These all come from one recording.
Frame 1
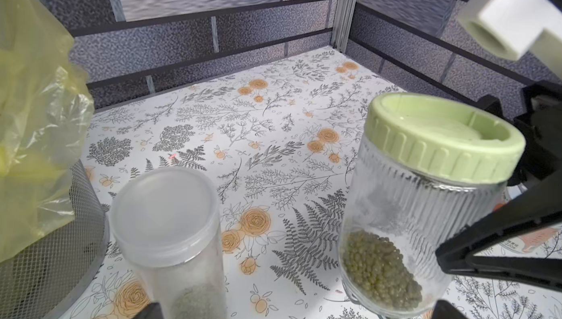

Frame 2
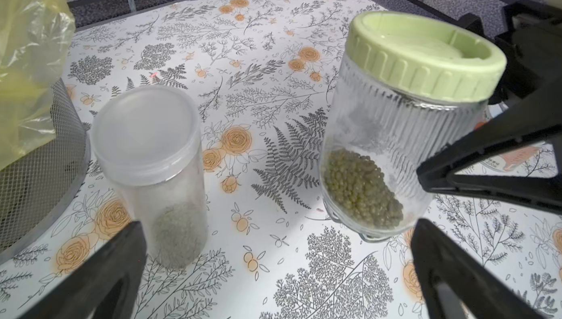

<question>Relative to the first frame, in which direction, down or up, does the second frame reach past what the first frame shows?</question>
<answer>Down</answer>
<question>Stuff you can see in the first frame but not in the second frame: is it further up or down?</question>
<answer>Up</answer>
